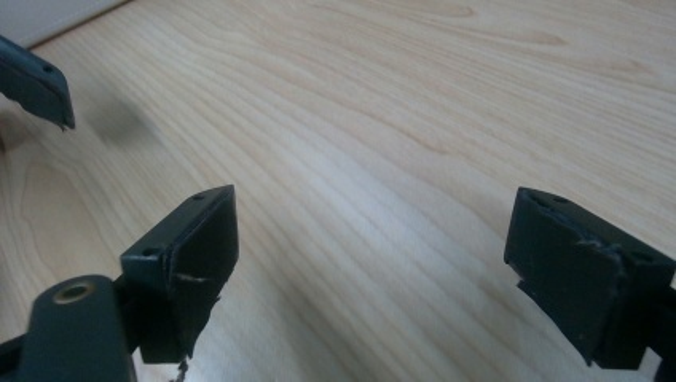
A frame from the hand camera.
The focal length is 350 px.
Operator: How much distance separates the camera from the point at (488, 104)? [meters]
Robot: roughly 0.153m
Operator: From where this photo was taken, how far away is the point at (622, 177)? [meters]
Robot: roughly 0.124m
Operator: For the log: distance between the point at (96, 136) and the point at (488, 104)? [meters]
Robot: roughly 0.191m
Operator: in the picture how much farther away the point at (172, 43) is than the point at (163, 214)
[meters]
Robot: roughly 0.075m
